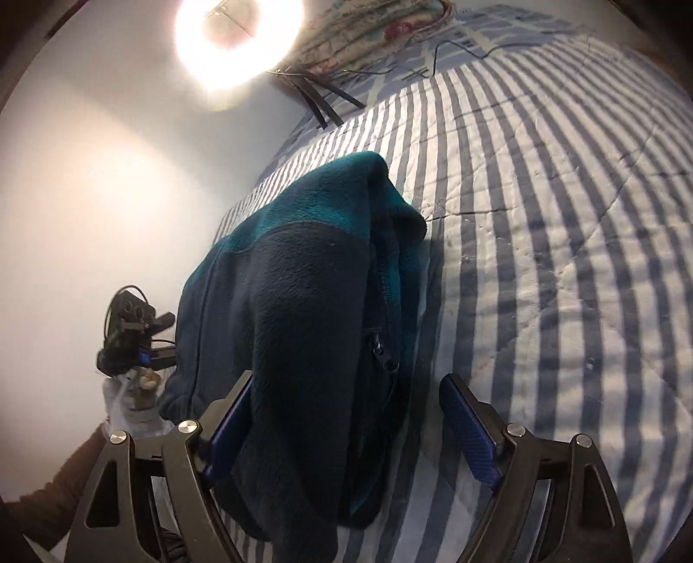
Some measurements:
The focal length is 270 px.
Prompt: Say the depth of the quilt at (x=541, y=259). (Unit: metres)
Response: 0.105 m.

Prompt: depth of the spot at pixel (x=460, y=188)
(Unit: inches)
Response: 6.3 in.

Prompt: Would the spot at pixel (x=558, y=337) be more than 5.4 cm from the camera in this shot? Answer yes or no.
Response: Yes.

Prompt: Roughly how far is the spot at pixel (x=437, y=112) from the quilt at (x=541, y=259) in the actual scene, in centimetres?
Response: 22.7 cm.

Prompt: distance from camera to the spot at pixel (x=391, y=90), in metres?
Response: 0.408 m.

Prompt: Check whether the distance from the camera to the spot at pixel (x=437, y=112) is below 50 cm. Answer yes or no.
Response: Yes.

